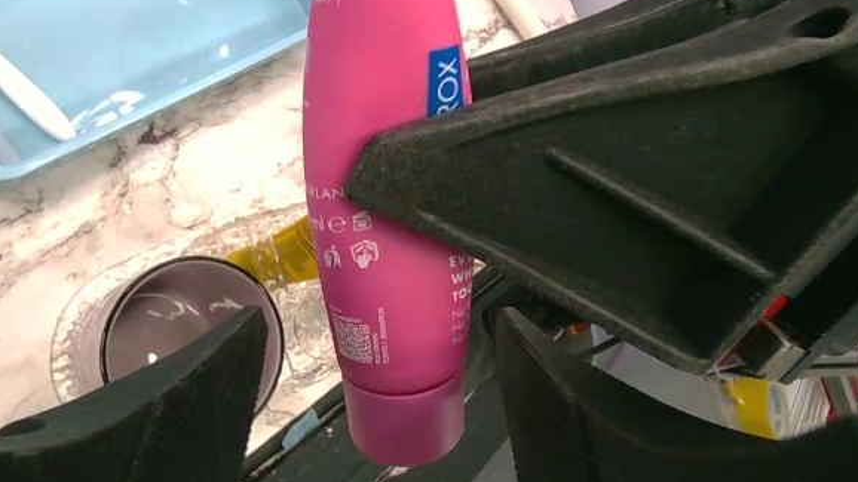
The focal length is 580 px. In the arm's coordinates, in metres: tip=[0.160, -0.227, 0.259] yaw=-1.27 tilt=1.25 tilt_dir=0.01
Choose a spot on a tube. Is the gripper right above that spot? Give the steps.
Tube: at (371, 46)
Going straight down, the gripper lands at: (379, 319)
Error right in the image ~ -0.041 m
Error up in the image ~ 0.036 m
Image right, in the arm's axes = (cos(yaw), sin(yaw)) = (cos(-1.27), sin(-1.27)) = (0.296, -0.955)
Image up, in the arm's axes = (-sin(yaw), cos(yaw)) = (0.955, 0.296)
Move = error right * image right + error up * image up = -0.041 * (0.296, -0.955) + 0.036 * (0.955, 0.296) = (0.022, 0.050) m
New position = tip + move = (0.160, -0.227) + (0.022, 0.050) = (0.182, -0.177) m
Length of the move = sqrt(0.022**2 + 0.050**2) = 0.055 m
Lined up (within 0.02 m)? 0.055 >= 0.02, so no
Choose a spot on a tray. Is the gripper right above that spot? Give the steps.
Tray: at (104, 2)
Going straight down, the gripper lands at: (379, 319)
Error right in the image ~ -0.034 m
Error up in the image ~ 0.220 m
Image right, in the arm's axes = (cos(yaw), sin(yaw)) = (cos(-1.27), sin(-1.27)) = (0.296, -0.955)
Image up, in the arm's axes = (-sin(yaw), cos(yaw)) = (0.955, 0.296)
Move = error right * image right + error up * image up = -0.034 * (0.296, -0.955) + 0.220 * (0.955, 0.296) = (0.200, 0.098) m
New position = tip + move = (0.160, -0.227) + (0.200, 0.098) = (0.360, -0.129) m
Length of the move = sqrt(0.200**2 + 0.098**2) = 0.223 m
Lined up (within 0.02 m)? 0.223 >= 0.02, so no
